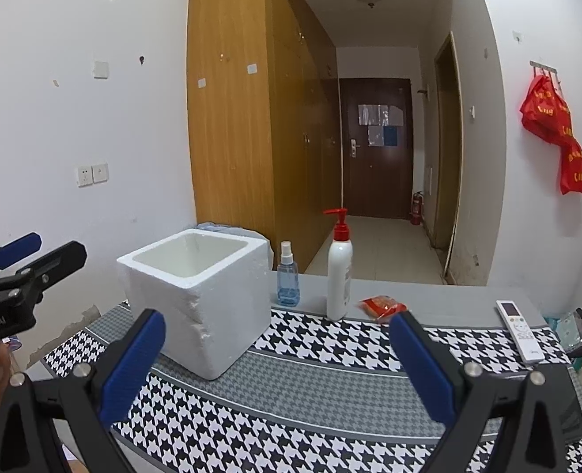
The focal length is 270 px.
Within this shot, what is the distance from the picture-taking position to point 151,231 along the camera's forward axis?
1.400 m

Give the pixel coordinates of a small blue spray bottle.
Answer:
(288, 280)

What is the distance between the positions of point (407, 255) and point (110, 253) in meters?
2.492

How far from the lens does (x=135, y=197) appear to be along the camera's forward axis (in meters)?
1.263

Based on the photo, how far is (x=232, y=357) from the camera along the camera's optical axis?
0.367 meters

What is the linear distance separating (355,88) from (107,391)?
405.9cm

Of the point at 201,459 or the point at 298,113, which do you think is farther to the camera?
the point at 298,113

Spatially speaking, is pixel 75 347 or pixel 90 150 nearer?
pixel 75 347

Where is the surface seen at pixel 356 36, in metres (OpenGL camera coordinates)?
(0.909, 2.634, -2.788)

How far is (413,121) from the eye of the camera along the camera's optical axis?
10.652 ft

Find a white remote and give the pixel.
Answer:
(520, 331)

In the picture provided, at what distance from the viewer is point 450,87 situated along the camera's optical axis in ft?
6.696

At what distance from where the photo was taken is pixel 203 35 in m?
1.334

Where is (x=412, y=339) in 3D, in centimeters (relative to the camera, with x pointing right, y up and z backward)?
(4.5, -3.8, -8.8)

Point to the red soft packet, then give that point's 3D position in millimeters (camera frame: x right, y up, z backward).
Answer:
[382, 308], at (168, -130, -464)

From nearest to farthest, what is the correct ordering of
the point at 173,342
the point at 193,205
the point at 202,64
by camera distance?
1. the point at 173,342
2. the point at 202,64
3. the point at 193,205

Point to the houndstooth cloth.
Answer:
(320, 410)

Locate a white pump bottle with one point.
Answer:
(339, 271)

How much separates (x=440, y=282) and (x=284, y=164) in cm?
155.0

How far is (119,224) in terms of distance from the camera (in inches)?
46.05

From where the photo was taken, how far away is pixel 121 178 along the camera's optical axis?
3.771 ft

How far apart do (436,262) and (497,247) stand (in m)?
1.290
